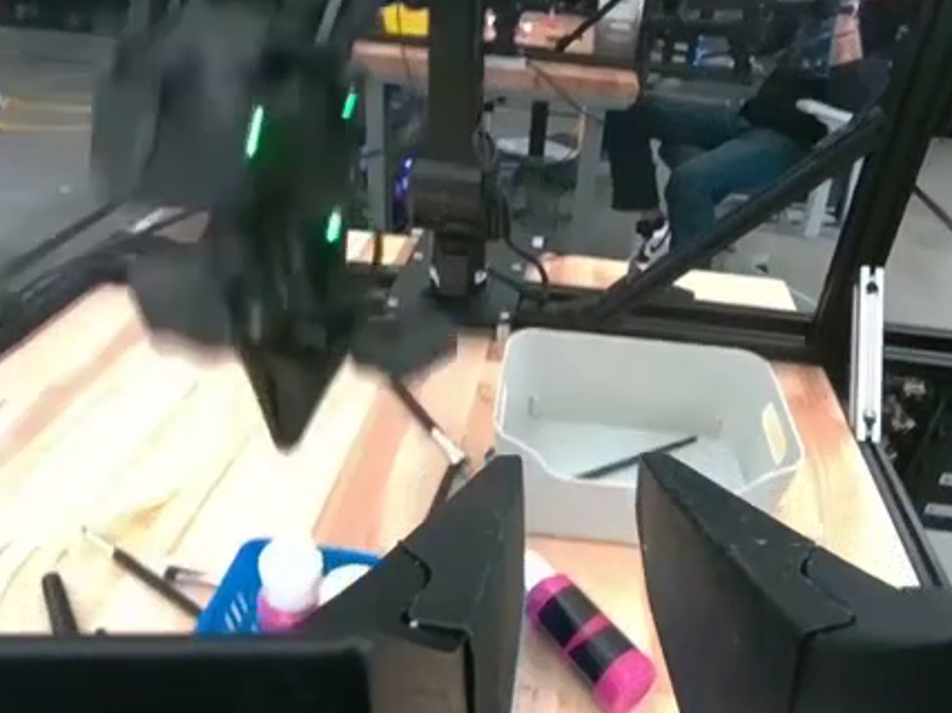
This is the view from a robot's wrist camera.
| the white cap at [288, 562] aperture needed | 2.6 cm |
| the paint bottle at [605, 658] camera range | 37.3 cm |
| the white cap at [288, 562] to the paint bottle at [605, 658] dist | 16.9 cm |
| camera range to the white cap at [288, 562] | 31.9 cm |
